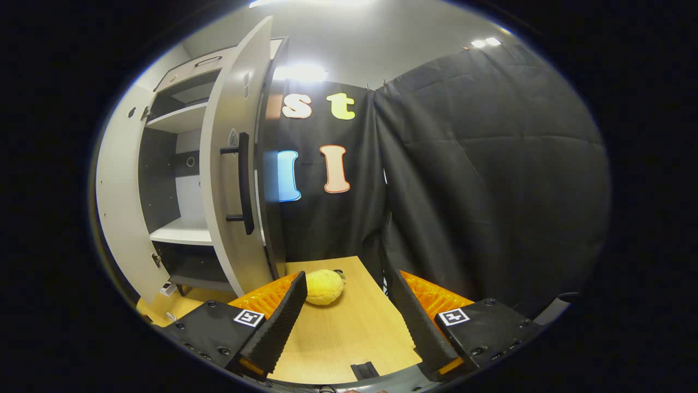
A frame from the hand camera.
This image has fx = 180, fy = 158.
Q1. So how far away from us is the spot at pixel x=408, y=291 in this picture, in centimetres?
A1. Close to 10.2 cm.

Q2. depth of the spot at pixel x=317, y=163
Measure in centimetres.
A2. Maybe 91.6 cm.

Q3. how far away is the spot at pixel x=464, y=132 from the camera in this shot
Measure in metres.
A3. It's roughly 0.564 m from the lens.

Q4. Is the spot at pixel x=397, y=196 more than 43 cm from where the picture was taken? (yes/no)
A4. Yes

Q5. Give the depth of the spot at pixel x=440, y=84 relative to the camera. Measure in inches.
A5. 23.1 in, roughly.

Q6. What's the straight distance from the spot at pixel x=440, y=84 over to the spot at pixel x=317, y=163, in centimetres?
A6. My estimate is 81.9 cm.

